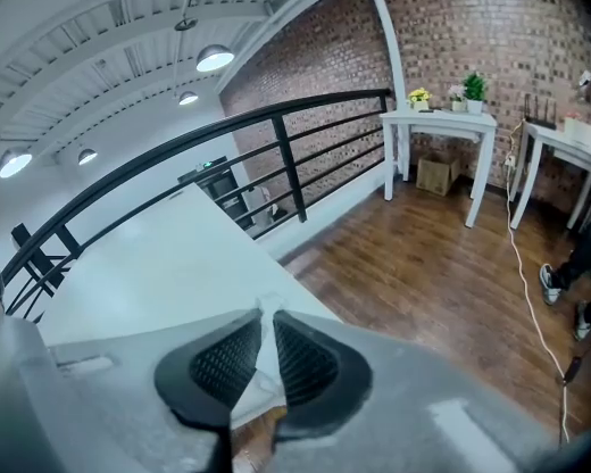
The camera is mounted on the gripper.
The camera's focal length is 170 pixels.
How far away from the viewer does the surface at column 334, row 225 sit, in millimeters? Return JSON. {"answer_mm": 1500}
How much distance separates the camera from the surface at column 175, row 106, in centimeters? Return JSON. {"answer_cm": 363.0}
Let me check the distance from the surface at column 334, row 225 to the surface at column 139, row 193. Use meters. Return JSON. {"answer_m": 6.070}
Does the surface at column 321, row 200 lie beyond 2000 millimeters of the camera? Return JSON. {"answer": false}
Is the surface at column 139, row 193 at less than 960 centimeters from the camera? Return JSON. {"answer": true}
